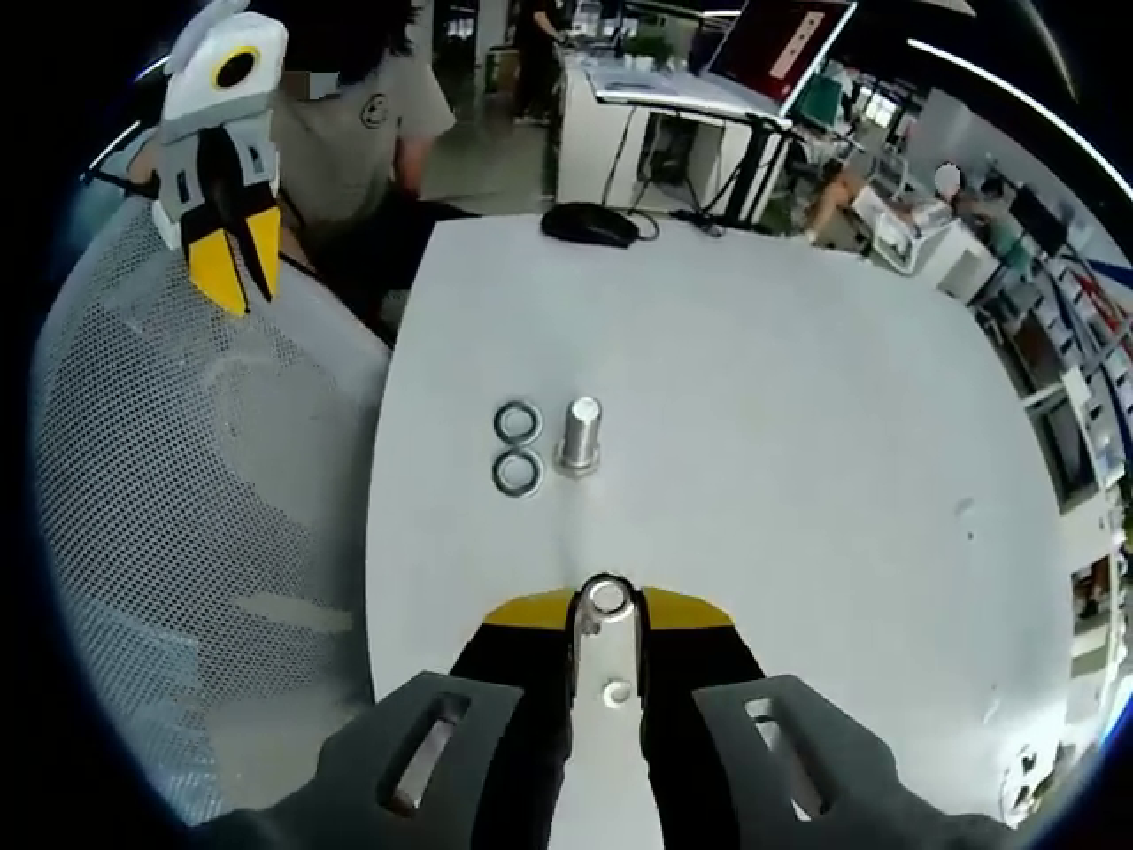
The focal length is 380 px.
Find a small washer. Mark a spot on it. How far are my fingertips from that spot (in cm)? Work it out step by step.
Where the fingertips would meet: pixel (622, 577), depth ≈ 12.8 cm
Small washer: pixel (521, 411), depth ≈ 27.7 cm
Forward = object depth - fingertip depth = 27.7 - 12.8 = 14.9 cm
Right of the fingertips ≈ -6.4 cm
Down from the fingertips ≈ -6.5 cm
Distance = sqrt(forward^2 + right^2 + down^2) = sqrt(14.9^2 + (-6.4)^2 + (-6.5)^2) = 17.5 cm
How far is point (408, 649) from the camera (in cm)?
18.4
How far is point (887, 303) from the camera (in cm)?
45.1
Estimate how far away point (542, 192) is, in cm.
199.1
